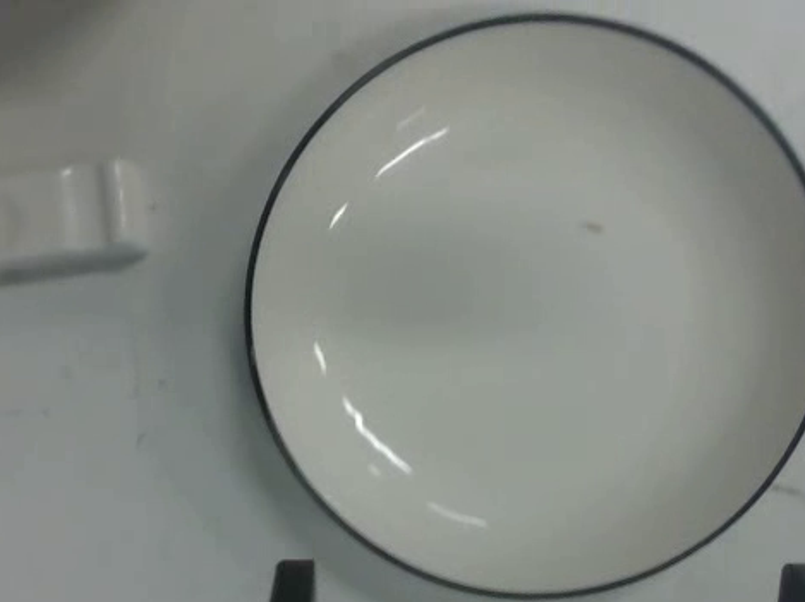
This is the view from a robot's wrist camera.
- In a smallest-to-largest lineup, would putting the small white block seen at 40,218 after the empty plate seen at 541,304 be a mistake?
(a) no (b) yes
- b
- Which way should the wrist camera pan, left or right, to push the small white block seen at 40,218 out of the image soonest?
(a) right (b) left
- a
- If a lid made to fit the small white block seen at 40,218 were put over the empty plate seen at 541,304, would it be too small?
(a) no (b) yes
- b
